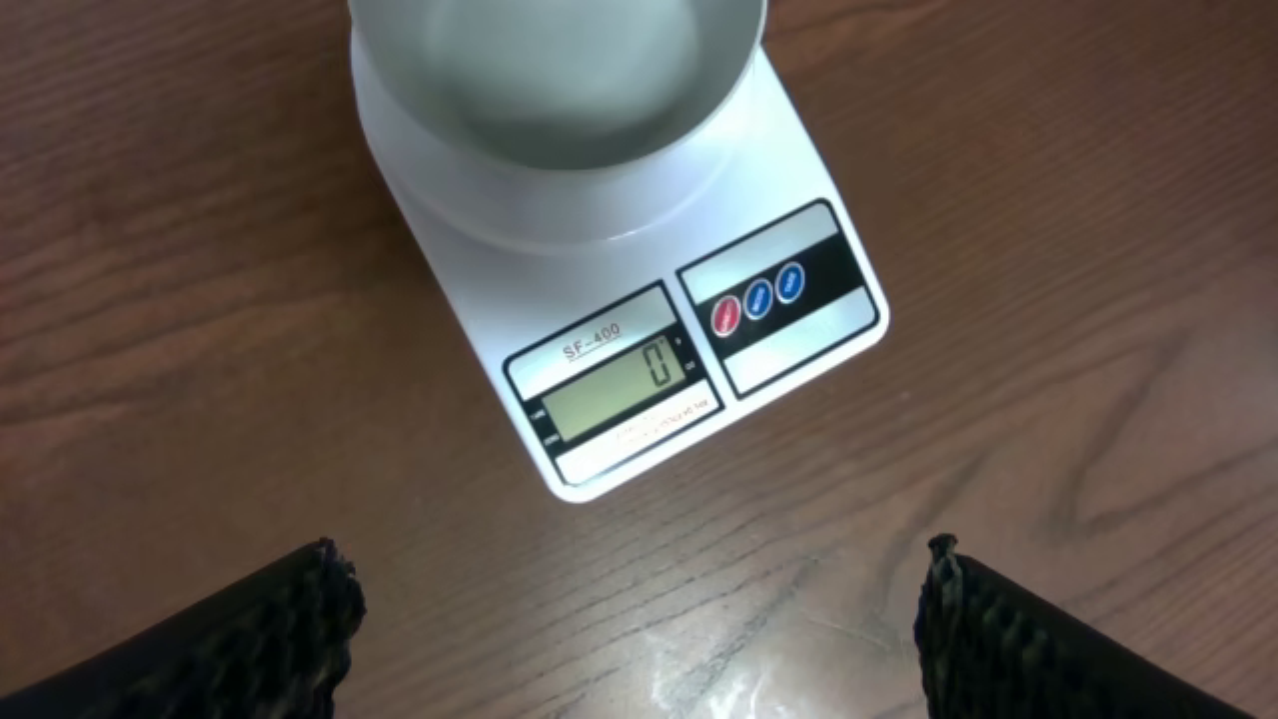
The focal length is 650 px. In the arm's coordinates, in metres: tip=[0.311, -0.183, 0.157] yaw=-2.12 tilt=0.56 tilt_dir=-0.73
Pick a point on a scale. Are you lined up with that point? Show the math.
Scale: pixel (659, 282)
Spot straight below the gripper: (595, 486)
Error right in the picture: about 0.022 m
Error up in the picture: about 0.077 m
Picture right, in the arm's axes = (cos(yaw), sin(yaw)) = (cos(-2.12), sin(-2.12)) = (-0.522, -0.853)
Picture up, in the arm's axes = (-sin(yaw), cos(yaw)) = (0.853, -0.522)
Move = error right * picture right + error up * picture up = 0.022 * (-0.522, -0.853) + 0.077 * (0.853, -0.522) = (0.054, -0.059) m
Goal = tip + move = (0.311, -0.183) + (0.054, -0.059) = (0.365, -0.242) m
Distance to move = sqrt(0.054^2 + (-0.059)^2) = 0.080 m
Lined up (within 0.02 m)? 0.080 >= 0.02, so no
